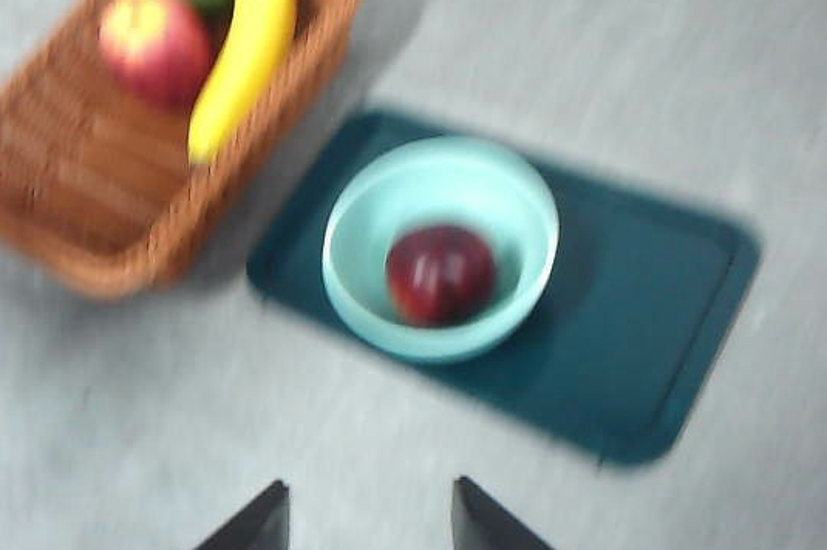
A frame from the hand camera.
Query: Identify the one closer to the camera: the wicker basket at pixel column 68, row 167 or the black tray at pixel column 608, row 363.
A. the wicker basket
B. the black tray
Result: B
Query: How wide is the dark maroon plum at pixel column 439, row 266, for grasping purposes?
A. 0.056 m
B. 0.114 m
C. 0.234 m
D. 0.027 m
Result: A
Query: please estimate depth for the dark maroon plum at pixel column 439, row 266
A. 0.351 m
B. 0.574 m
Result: A
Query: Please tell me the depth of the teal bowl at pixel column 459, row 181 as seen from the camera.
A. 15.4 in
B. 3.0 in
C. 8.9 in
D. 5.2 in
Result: A
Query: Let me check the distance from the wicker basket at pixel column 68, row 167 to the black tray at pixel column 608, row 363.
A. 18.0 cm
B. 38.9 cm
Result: B
